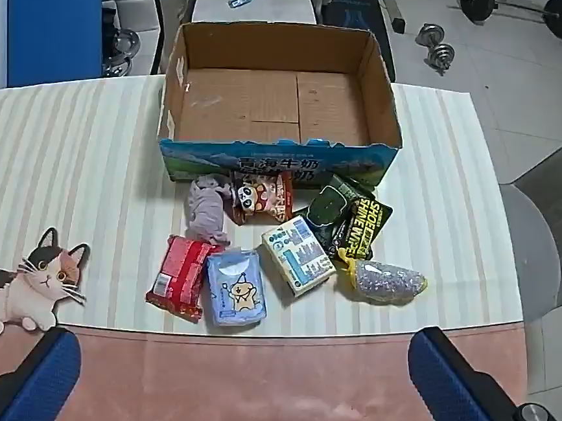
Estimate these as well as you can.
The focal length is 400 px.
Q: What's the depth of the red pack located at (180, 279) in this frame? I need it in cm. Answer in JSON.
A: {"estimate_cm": 52.5}
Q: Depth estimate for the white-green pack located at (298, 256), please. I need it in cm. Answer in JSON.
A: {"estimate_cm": 52.6}
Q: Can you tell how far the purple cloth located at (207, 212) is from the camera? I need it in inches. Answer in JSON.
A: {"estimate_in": 22.2}
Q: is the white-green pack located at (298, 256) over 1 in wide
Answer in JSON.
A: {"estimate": true}
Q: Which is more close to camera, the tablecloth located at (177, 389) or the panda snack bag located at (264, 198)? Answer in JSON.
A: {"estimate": "tablecloth"}
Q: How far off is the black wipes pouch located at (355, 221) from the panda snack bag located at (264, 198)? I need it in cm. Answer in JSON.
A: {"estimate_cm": 13.7}
